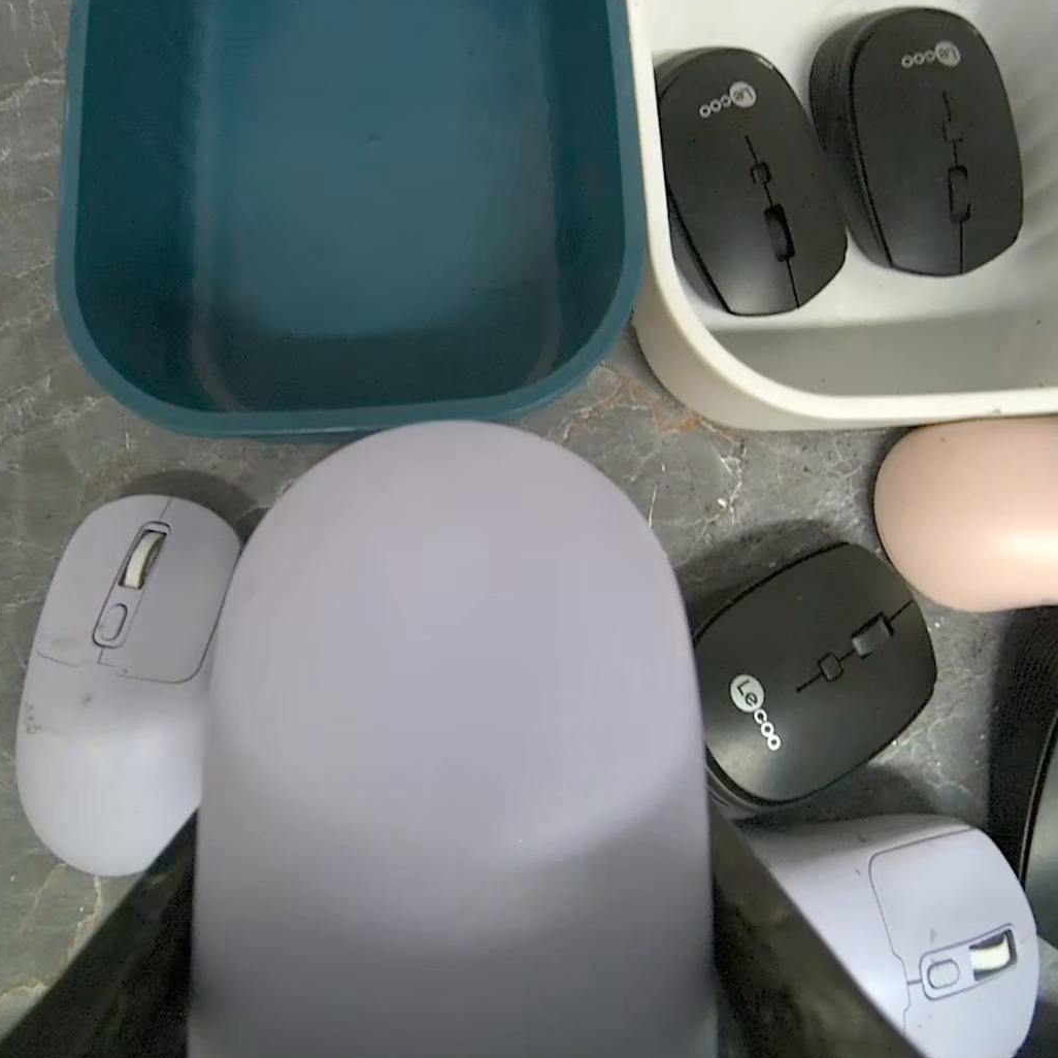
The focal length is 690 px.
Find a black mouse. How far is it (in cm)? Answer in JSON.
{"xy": [913, 112], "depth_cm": 23.7}
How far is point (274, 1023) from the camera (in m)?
0.064
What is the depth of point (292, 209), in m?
0.264
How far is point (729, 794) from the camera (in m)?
0.200
